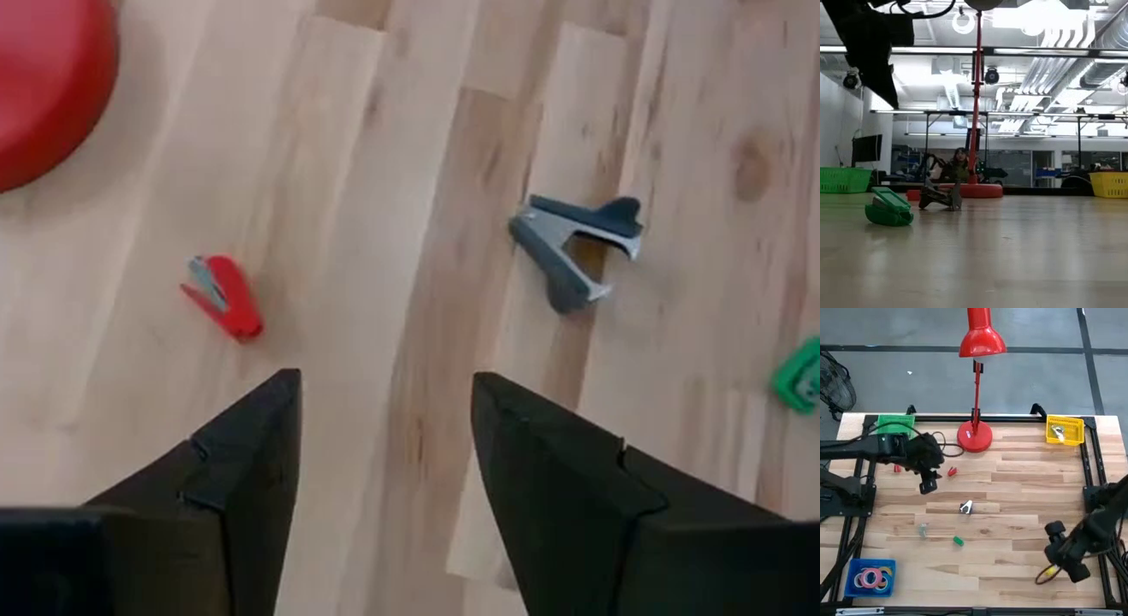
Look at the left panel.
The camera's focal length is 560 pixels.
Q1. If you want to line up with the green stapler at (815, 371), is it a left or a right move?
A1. right

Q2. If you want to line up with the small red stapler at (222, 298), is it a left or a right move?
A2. left

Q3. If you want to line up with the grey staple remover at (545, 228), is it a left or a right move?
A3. right

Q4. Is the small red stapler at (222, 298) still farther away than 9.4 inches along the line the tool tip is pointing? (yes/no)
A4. No

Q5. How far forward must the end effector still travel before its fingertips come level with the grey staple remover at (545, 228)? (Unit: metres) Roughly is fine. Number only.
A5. 0.16

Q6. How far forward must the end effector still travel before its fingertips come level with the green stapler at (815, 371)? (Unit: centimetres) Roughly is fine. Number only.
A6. 13

